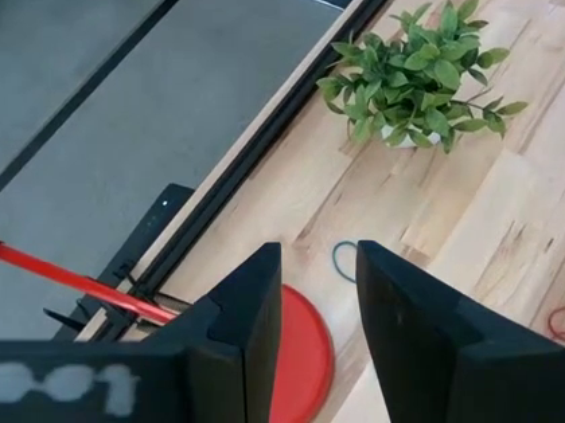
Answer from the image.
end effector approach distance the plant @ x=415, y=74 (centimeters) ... 30
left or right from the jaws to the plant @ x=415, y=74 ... right
